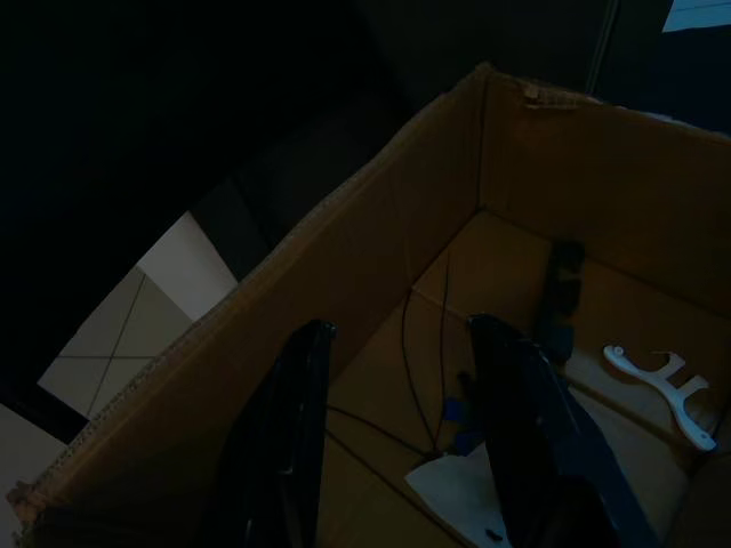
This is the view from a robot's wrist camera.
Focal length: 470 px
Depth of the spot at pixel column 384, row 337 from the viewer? 42.2 cm
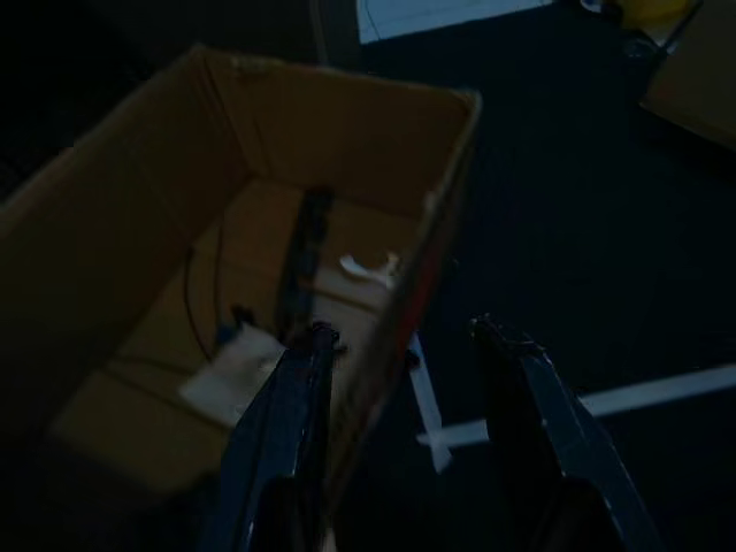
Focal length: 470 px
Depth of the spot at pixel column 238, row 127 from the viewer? 53.5 cm
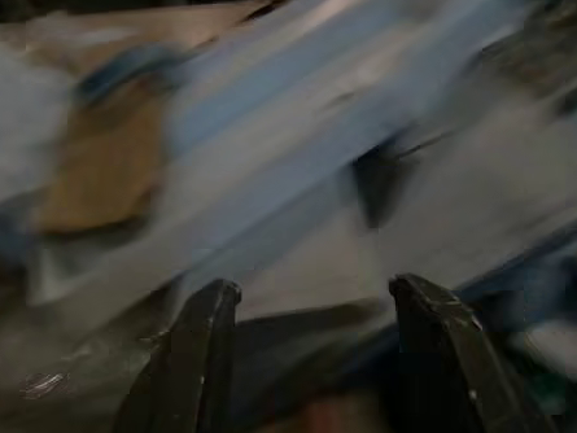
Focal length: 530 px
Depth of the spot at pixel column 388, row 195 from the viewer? 16.1 cm
